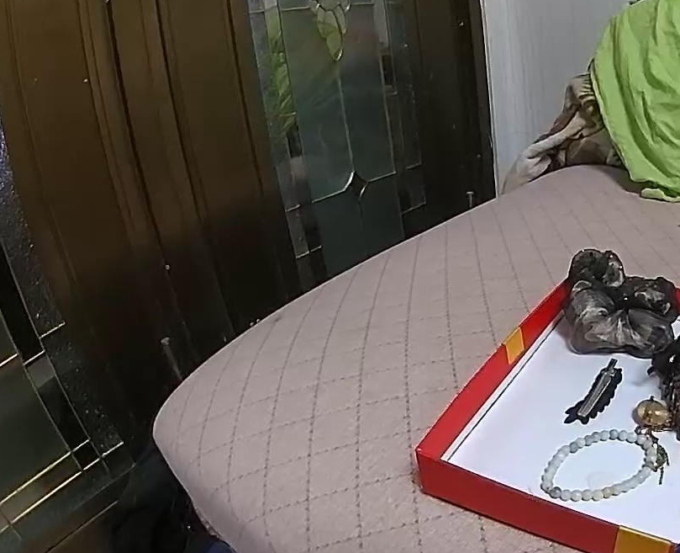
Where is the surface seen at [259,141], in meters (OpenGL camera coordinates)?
(-0.143, 0.232, -0.862)

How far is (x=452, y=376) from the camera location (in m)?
0.35

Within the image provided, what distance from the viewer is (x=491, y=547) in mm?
223

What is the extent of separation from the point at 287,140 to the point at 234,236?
193mm

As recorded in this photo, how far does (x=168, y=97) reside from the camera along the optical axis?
2.429ft

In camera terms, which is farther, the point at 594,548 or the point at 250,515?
the point at 250,515

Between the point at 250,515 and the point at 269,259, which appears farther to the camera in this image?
the point at 269,259

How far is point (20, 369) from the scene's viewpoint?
2.226 feet

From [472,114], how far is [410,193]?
10.27 inches

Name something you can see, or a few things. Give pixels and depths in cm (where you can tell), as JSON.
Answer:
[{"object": "red tray", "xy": [502, 497], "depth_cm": 22.2}, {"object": "pale green bead bracelet", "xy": [598, 476]}, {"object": "glass-panelled wooden door", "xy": [123, 123]}, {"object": "grey scrunchie", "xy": [619, 304], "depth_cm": 32.8}]

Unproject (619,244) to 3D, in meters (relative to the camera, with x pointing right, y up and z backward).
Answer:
(0.316, 0.049, -0.535)

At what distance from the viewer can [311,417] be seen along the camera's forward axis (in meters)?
0.36

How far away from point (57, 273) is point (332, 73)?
583mm

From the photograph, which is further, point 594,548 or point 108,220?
point 108,220

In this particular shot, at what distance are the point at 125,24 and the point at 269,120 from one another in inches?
12.25

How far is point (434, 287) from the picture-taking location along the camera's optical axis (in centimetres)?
49.9

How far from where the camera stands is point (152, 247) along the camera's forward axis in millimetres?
780

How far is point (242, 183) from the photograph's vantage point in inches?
33.76
